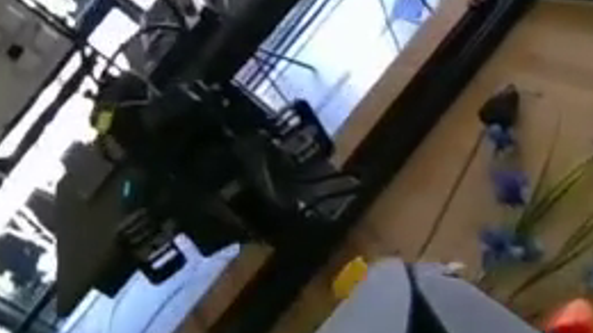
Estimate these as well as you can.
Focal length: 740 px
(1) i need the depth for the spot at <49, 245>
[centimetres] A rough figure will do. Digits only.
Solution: 349
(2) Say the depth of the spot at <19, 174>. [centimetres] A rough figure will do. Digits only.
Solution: 336
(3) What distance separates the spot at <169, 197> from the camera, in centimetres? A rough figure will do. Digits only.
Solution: 57
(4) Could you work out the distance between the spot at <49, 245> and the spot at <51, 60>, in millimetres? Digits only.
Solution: 859
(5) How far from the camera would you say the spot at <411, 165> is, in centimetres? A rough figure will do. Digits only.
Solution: 77
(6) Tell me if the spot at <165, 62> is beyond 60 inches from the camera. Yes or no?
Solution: No.
